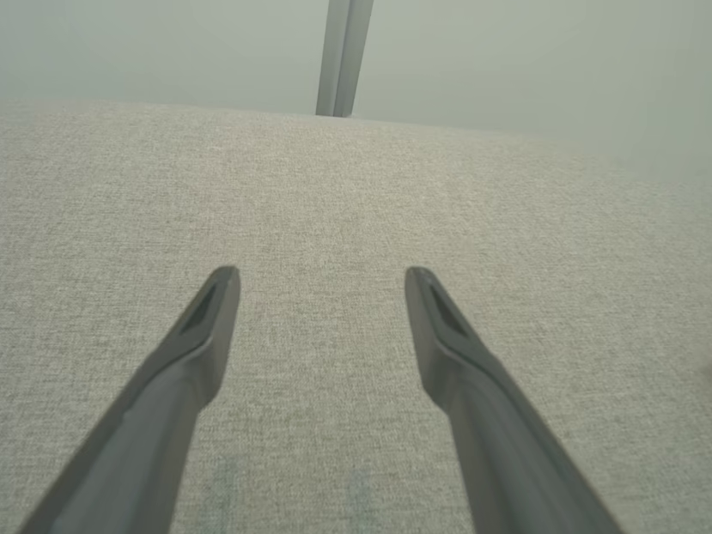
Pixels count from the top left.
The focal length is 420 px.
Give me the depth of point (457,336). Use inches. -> 3
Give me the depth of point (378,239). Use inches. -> 10
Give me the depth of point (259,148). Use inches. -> 13
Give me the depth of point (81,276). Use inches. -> 7
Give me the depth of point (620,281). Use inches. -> 11
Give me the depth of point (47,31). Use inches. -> 22
